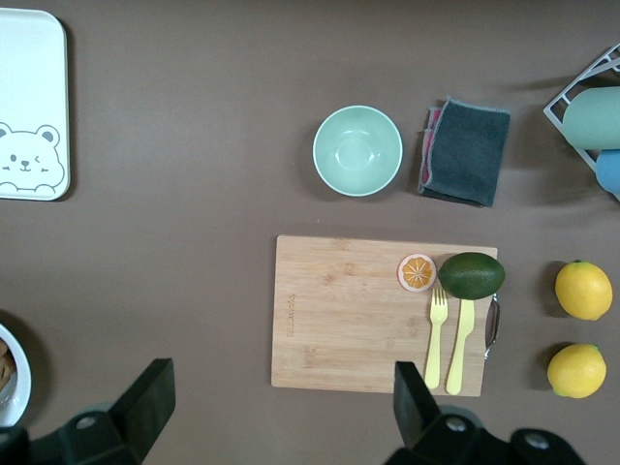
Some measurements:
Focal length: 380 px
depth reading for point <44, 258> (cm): 58
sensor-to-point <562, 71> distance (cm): 54
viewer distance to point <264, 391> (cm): 60
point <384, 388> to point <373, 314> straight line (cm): 12
